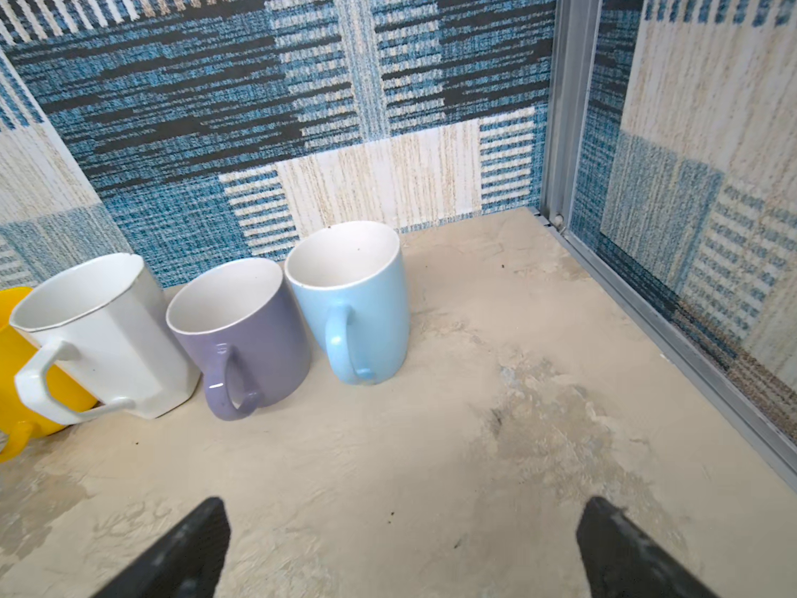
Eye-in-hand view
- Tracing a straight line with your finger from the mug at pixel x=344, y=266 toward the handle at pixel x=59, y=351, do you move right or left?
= left
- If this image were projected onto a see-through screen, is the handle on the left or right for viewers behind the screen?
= right
